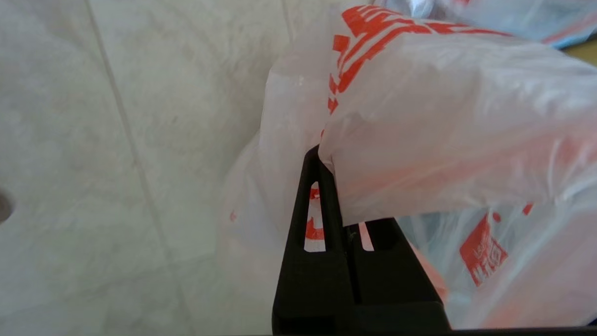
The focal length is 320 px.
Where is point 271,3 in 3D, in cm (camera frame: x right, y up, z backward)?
(-4.5, 28.0, -54.7)

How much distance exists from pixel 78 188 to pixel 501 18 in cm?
72.3

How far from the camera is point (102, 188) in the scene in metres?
0.536

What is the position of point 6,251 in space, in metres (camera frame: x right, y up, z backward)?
(-0.467, -0.134, -0.521)

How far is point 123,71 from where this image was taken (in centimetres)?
51.4

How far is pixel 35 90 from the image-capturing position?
0.491 metres

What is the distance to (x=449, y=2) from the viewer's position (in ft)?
1.725

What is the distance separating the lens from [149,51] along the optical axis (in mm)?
518

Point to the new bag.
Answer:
(456,120)

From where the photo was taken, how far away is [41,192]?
1.699 ft

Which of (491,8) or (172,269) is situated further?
(172,269)

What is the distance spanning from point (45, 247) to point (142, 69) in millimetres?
334

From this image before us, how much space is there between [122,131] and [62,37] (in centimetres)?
15.8

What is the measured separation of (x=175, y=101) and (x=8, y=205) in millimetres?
304

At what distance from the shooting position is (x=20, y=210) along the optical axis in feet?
1.691

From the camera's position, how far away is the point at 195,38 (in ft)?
1.739
